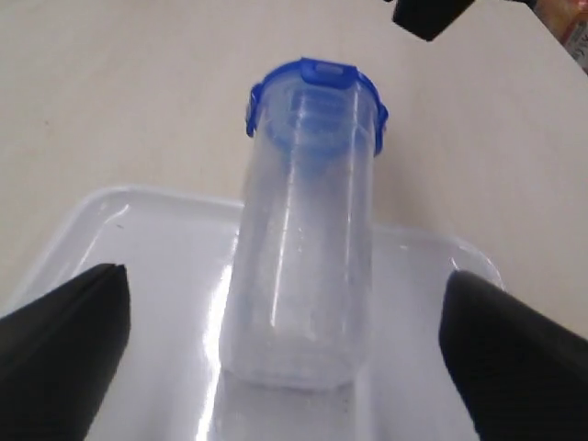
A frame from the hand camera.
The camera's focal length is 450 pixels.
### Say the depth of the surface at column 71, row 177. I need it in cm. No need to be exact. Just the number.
30

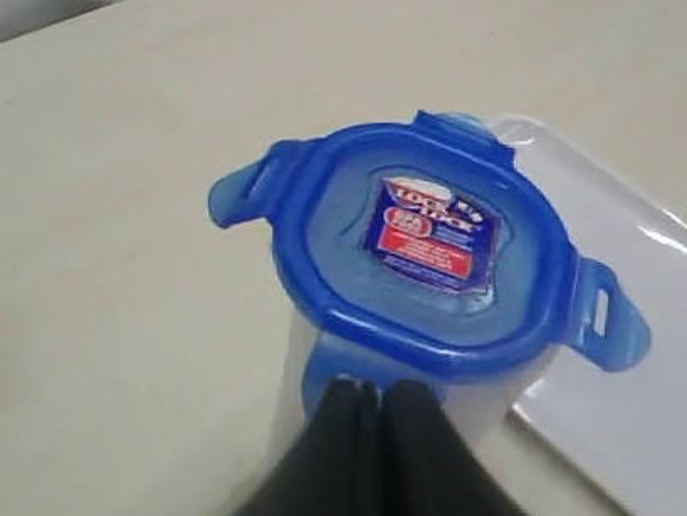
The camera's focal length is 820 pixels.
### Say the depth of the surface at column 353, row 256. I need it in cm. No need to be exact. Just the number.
22

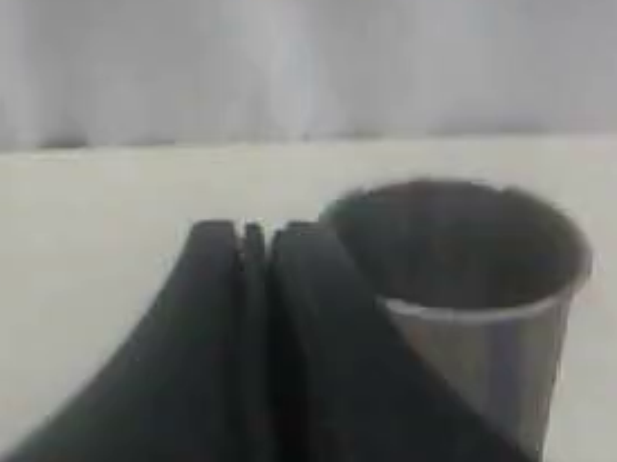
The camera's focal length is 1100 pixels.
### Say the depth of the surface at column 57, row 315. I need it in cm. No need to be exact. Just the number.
54

